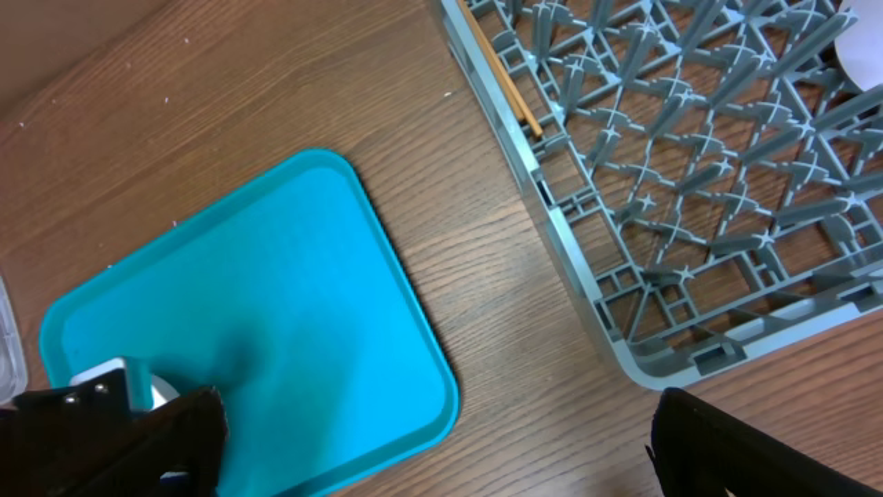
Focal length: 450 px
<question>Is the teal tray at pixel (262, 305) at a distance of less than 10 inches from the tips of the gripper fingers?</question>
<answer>no</answer>
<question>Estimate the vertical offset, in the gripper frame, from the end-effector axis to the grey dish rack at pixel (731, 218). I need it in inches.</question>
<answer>down: 2.2 inches</answer>
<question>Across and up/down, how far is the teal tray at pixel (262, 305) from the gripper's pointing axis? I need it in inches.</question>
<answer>left: 7.1 inches, then down: 6.8 inches</answer>
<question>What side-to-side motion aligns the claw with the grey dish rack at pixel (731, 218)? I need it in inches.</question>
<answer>right: 9.1 inches</answer>
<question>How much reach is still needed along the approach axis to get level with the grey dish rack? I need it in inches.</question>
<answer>10.2 inches</answer>
